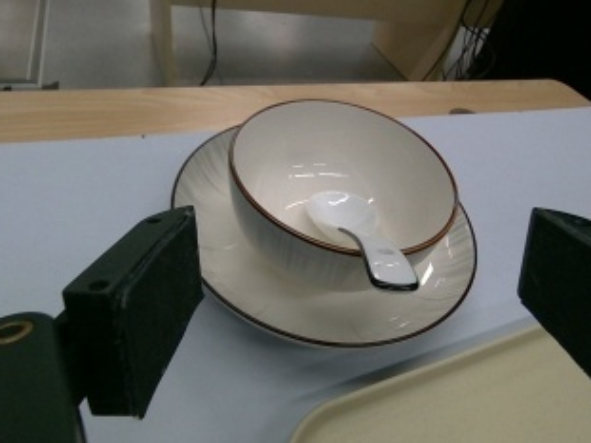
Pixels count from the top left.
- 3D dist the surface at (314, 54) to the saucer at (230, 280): 201.1 cm.
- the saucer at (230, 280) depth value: 22.1 cm.
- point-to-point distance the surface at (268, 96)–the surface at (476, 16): 141.3 cm.
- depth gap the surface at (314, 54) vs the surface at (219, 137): 176.4 cm.
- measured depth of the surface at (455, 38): 155.1 cm.
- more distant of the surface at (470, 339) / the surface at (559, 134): The surface at (559, 134).
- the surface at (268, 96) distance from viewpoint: 41.0 cm.
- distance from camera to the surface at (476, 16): 146.9 cm.
